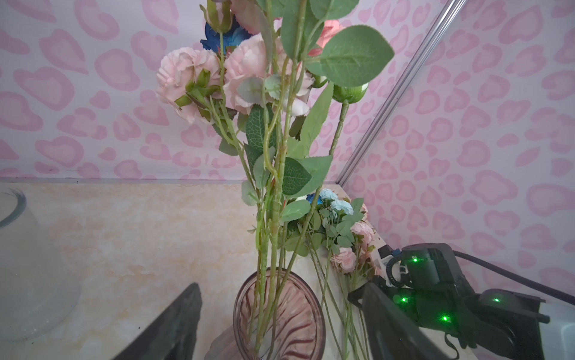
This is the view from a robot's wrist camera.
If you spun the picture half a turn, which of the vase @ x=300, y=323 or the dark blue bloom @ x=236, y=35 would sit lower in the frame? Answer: the dark blue bloom
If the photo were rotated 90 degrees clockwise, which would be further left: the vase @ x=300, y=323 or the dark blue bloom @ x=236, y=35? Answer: the vase
